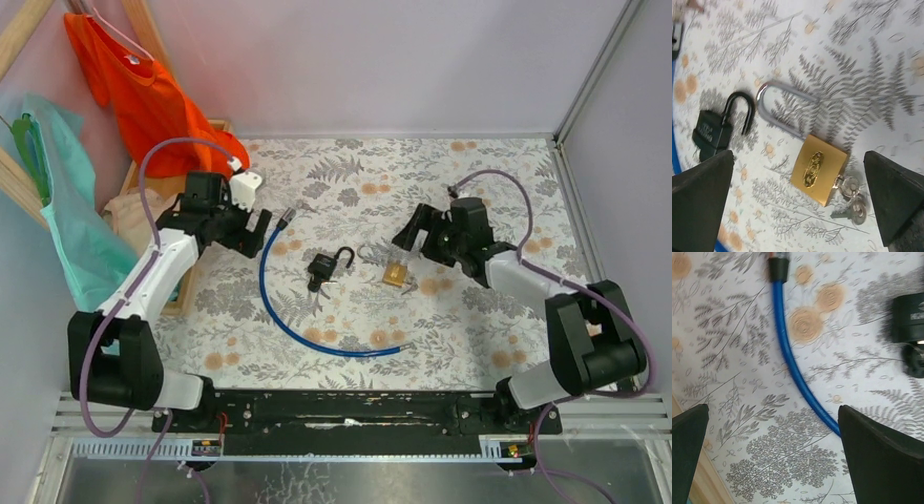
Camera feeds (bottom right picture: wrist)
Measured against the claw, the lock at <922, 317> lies right.
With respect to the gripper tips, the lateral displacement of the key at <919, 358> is 15.1 cm right.
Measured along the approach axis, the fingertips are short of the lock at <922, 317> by 11.1 cm.
